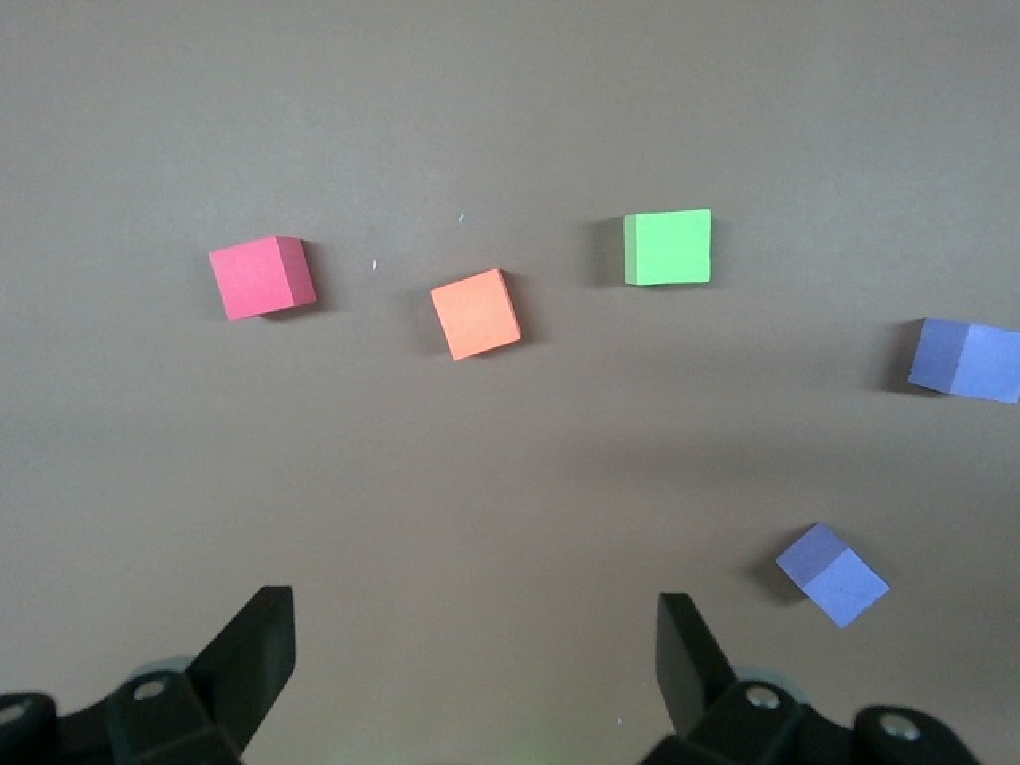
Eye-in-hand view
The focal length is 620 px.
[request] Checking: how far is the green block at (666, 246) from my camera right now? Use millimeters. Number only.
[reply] 508
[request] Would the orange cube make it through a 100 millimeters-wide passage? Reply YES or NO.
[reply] YES
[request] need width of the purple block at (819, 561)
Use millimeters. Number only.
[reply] 56
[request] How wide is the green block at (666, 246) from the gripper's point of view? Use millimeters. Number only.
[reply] 69
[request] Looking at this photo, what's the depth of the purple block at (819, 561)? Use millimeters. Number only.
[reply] 566
